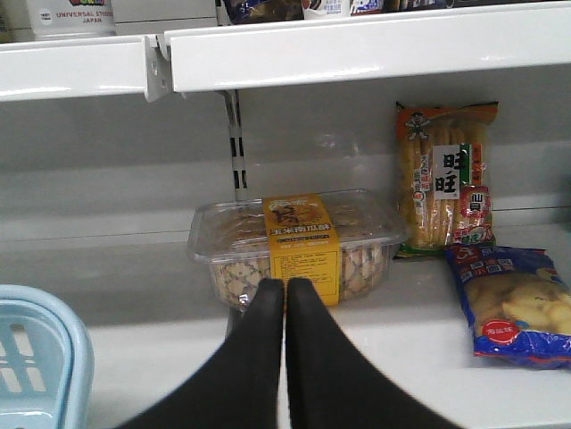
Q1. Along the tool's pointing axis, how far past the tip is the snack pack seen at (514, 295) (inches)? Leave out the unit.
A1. 10.3

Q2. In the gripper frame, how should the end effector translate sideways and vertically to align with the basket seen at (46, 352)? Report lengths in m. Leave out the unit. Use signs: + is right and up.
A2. -0.160, -0.129

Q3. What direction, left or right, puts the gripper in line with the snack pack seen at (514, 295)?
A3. right

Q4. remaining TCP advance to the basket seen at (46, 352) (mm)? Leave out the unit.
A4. 140

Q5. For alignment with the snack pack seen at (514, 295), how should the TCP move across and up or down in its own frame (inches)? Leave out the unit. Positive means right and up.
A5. 8.7, -6.5

